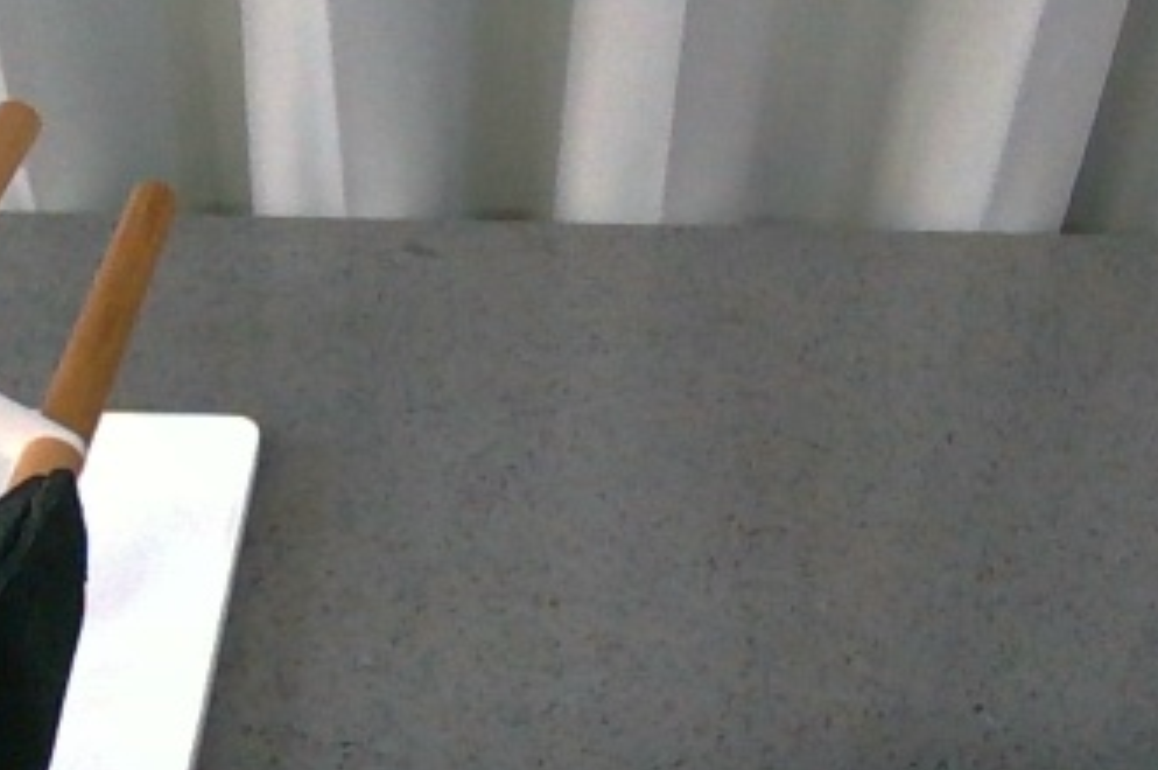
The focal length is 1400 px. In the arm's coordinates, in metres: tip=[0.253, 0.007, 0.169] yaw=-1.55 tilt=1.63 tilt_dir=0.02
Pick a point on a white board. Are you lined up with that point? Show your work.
White board: at (145, 712)
Where the gripper would land if it went straight down: below the image
Gap right in the image ≈ -0.107 m
Gap up in the image ≈ 0.219 m
Image right, in the arm's axes = (cos(yaw), sin(yaw)) = (cos(-1.55), sin(-1.55)) = (0.021, -1.000)
Image up, in the arm's axes = (-sin(yaw), cos(yaw)) = (1.000, 0.021)
Move = gap right × image right + gap up × image up = -0.107 × (0.021, -1.000) + 0.219 × (1.000, 0.021) = (0.217, 0.112) m
Goal = tip + move = (0.253, 0.007) + (0.217, 0.112) = (0.470, 0.119) m
Length of the move = √(0.217² + 0.112²) = 0.244 m
Lined up (within 0.02 m)? 0.244 ≥ 0.02, so no
